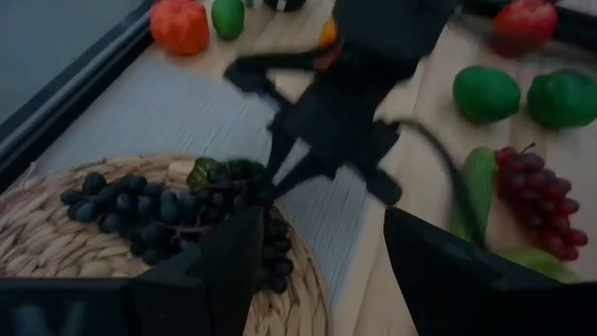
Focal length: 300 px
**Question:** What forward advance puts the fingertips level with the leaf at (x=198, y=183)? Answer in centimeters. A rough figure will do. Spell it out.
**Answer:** Sixteen centimetres

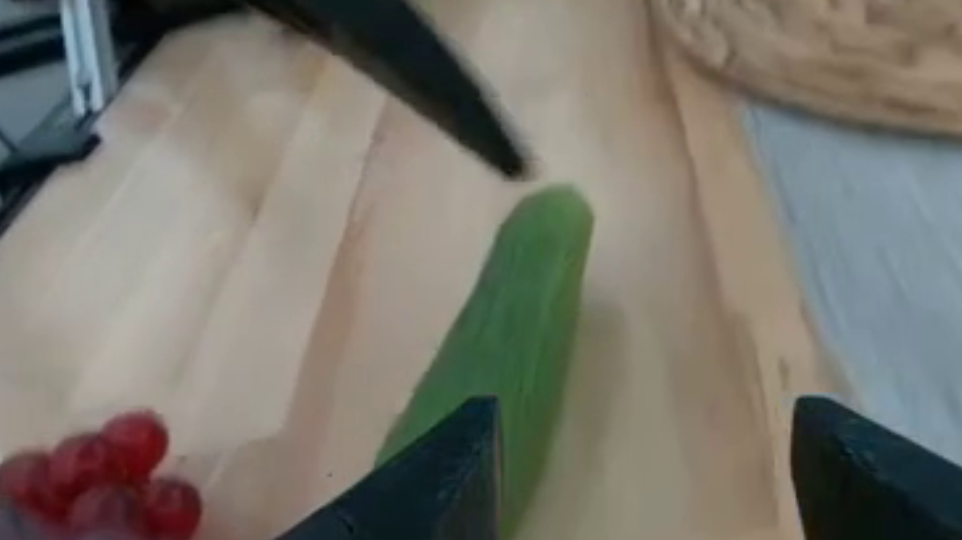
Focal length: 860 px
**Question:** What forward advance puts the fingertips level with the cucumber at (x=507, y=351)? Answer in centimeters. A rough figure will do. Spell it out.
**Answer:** Ten centimetres

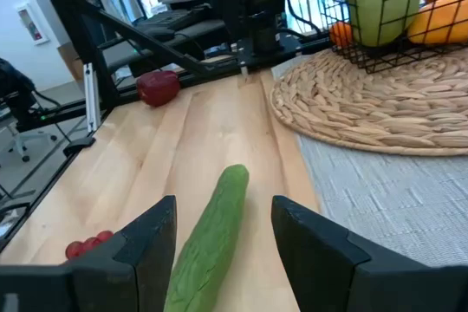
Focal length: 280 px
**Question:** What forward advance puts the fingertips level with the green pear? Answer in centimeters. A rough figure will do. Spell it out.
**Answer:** Twenty-nine centimetres

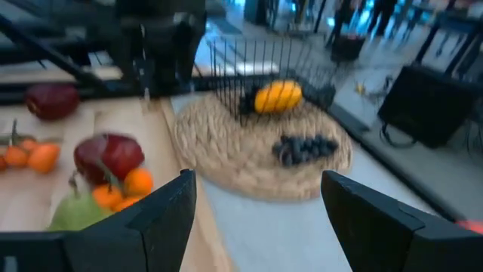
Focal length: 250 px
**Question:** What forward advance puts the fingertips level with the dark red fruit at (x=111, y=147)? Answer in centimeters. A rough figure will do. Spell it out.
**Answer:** Twenty-two centimetres

